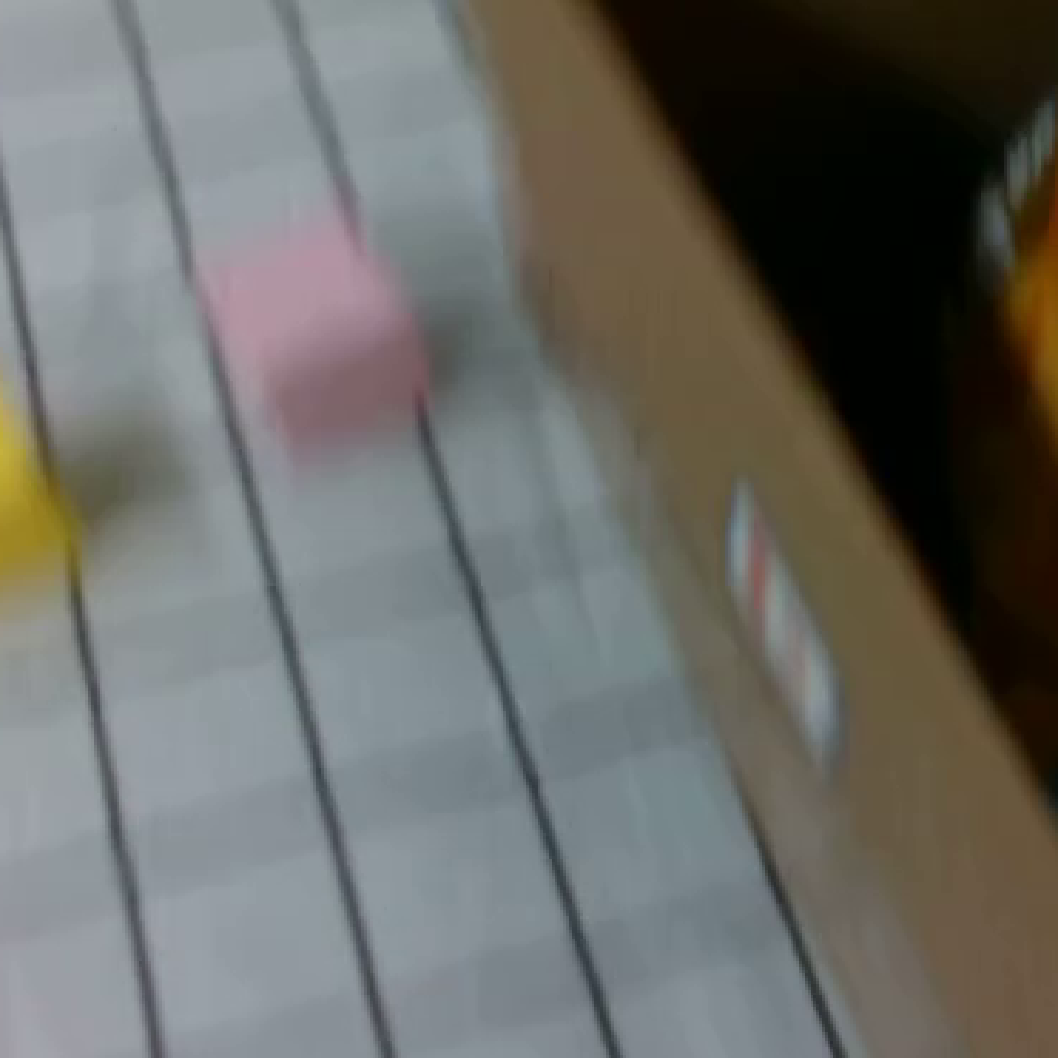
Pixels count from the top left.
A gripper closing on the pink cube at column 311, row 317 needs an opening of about 1.4 in.
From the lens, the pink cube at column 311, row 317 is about 13.6 in away.
